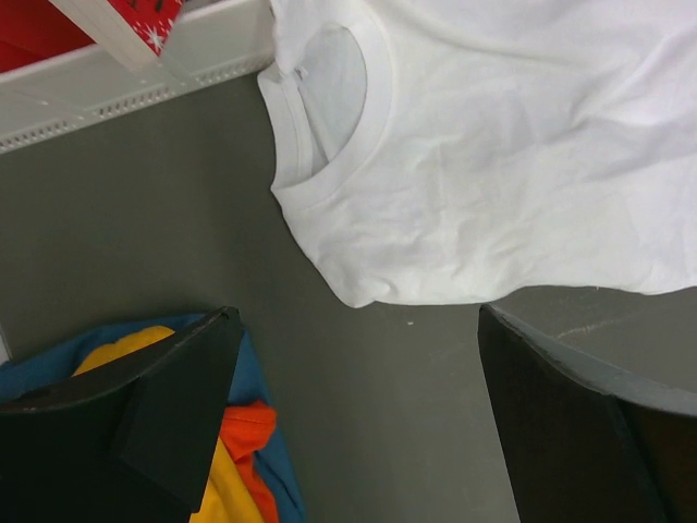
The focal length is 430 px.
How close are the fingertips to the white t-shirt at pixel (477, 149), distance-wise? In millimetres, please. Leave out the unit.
216
